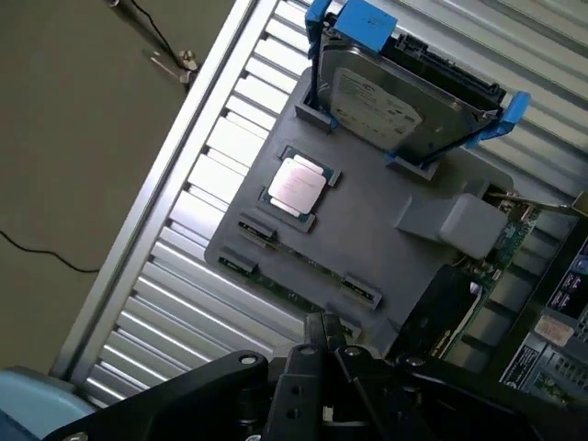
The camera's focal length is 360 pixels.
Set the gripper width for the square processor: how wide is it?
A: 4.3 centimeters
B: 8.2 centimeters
A
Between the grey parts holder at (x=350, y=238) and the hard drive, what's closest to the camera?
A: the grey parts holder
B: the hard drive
B
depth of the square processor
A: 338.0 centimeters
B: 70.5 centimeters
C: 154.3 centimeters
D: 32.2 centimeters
D
